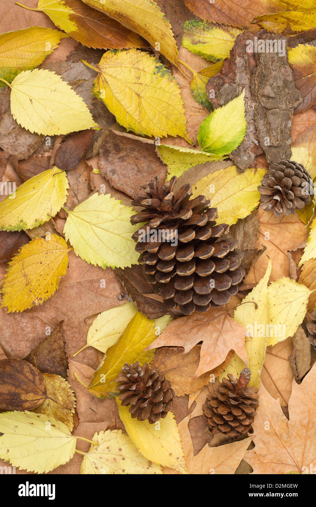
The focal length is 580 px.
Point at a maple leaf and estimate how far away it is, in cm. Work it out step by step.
Pixel: (207, 333)
Edge pixels: (161, 335), (244, 339)
Span in the image = sqrt((244 - 161)**2 + (339 - 335)**2) = 83 px
Real span ~ 5.6 cm
Depth = focal length * real span / span in the image = 580 * 5.6 / 83 = 39.1 cm
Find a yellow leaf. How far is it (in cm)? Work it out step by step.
Pixel: (253, 324)
Edge pixels: (252, 385), (269, 258)
Span in the image = sqrt((269 - 252)**2 + (385 - 258)**2) = 128 px
Real span ~ 8.6 cm
Depth = focal length * real span / span in the image = 580 * 8.6 / 128 = 39.0 cm
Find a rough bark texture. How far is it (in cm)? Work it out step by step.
Pixel: (234, 88)
Edge pixels: (237, 37), (245, 169)
Span in the image = sqrt((245 - 237)**2 + (169 - 37)**2) = 132 px
Real span ~ 9.1 cm
Depth = focal length * real span / span in the image = 580 * 9.1 / 132 = 40.0 cm
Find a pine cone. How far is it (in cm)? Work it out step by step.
Pixel: (185, 248)
Edge pixels: (151, 181), (216, 306)
Span in the image = sqrt((216 - 151)**2 + (306 - 181)**2) = 141 px
Real span ~ 8.9 cm
Depth = focal length * real span / span in the image = 580 * 8.9 / 141 = 36.6 cm
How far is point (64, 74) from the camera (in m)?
0.41
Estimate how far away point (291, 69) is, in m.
0.40
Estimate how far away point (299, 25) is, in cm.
40.8
